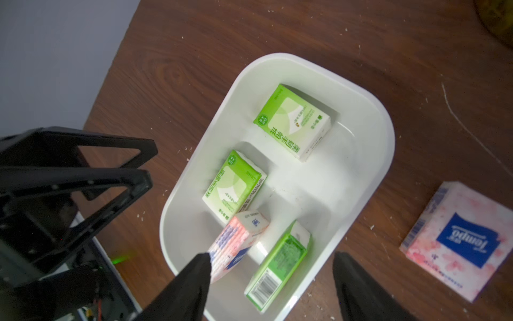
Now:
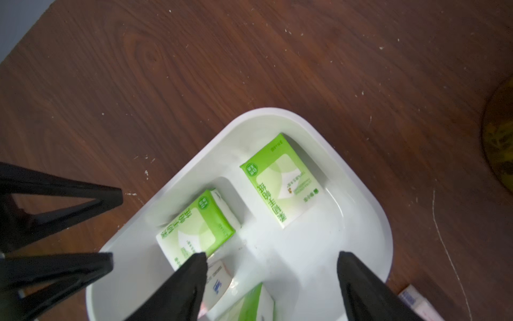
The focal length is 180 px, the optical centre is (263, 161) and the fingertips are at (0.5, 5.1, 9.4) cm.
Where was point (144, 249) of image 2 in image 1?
[196, 214]
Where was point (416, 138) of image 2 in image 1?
[409, 45]
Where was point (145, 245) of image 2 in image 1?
[196, 211]
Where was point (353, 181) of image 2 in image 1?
[349, 87]
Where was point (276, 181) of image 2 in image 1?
[284, 121]
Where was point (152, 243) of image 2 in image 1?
[202, 209]
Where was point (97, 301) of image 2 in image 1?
[168, 244]
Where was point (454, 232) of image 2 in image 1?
[478, 116]
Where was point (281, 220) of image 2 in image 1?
[295, 151]
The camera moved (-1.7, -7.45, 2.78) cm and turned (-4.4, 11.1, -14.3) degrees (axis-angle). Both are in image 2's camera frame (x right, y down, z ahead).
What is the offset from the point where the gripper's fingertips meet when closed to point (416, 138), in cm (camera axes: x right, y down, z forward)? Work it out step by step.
In image 1: (409, 45)
Lens distortion: small, but non-square pixels can throw off triangulation
Estimated depth ≈ 19.5 cm
Right of the camera ≈ 16.6 cm
Down from the camera ≈ -2.3 cm
From the fingertips = (right, down, depth) − fingertips = (16.6, -2.3, 19.5) − (0.5, 5.1, 9.4) = (16.1, -7.4, 10.1) cm
Between the fingers? no
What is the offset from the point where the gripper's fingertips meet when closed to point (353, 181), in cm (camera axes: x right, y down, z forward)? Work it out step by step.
In image 1: (349, 87)
Lens distortion: small, but non-square pixels can throw off triangulation
Estimated depth ≈ 13.8 cm
Right of the camera = (x − centre x) × depth ÷ focal length = (353 − 263) × 13.8 ÷ 180 = 6.9 cm
Down from the camera = (y − centre y) × depth ÷ focal length = (181 − 161) × 13.8 ÷ 180 = 1.5 cm
From the fingertips = (right, down, depth) − fingertips = (6.9, 1.5, 13.8) − (0.5, 5.1, 9.4) = (6.4, -3.6, 4.4) cm
Between the fingers? no
